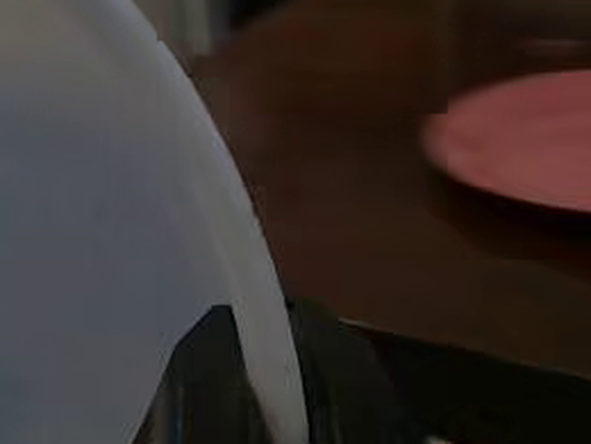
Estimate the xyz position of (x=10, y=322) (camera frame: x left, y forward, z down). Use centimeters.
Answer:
(4.1, 13.0, 1.4)

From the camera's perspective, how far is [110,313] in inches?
4.74

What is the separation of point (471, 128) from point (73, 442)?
0.534 m

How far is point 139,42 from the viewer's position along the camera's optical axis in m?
0.081

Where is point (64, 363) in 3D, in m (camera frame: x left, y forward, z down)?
(0.032, 0.126, 0.019)

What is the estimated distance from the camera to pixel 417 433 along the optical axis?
7.8 centimetres

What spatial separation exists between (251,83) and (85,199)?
698 millimetres

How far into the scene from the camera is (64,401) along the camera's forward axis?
0.416 ft

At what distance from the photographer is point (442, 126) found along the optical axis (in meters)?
0.640

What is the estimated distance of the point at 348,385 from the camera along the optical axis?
81 mm

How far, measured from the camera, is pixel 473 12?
35.87 inches

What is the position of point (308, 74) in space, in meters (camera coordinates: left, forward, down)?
(-0.008, 0.813, -0.128)

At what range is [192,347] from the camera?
0.269 ft

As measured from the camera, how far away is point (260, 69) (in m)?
0.836
